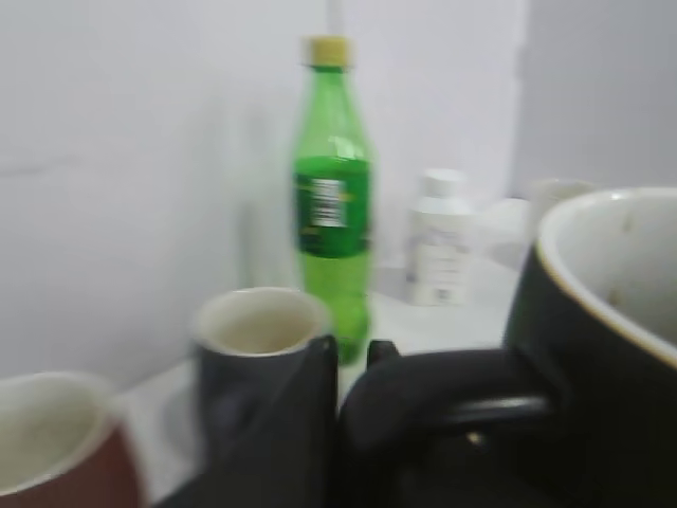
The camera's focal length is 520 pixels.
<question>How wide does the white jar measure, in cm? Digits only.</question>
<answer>5.5</answer>
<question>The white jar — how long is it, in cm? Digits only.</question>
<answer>12.6</answer>
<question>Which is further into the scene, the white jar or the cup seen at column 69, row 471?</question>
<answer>white jar</answer>
